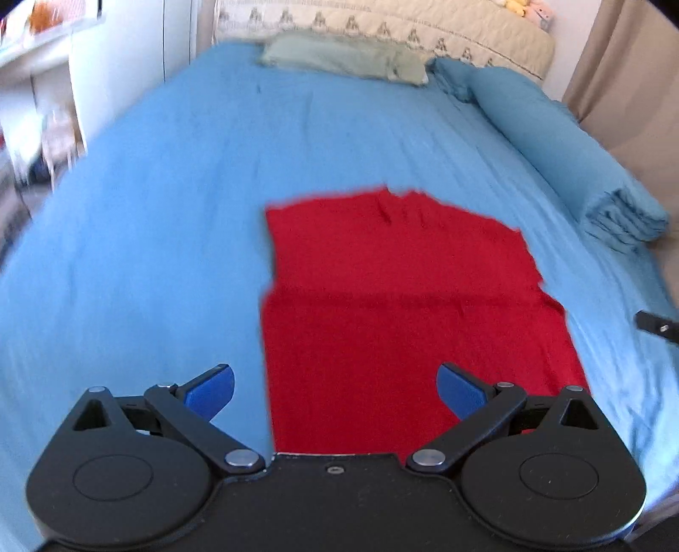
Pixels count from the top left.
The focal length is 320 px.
The range from the camera to point (x=572, y=366) is 369 mm.
Measured from the camera, the closer of point (x=587, y=276) and point (x=202, y=423) is point (x=202, y=423).
Point (x=160, y=322) appears at a camera distance of 308 mm.
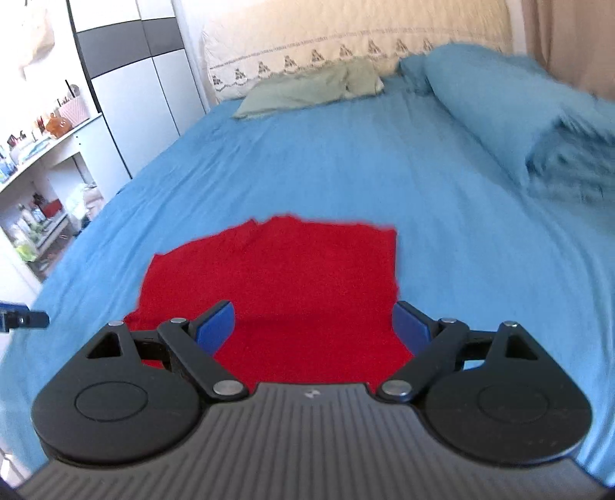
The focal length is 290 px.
The range from the camera to point (x=215, y=117) is 1277 mm.
Measured from the camera, the closer of point (x=230, y=140) and point (x=517, y=144) is point (x=517, y=144).
Point (x=219, y=379) appears at a camera distance of 61 mm.
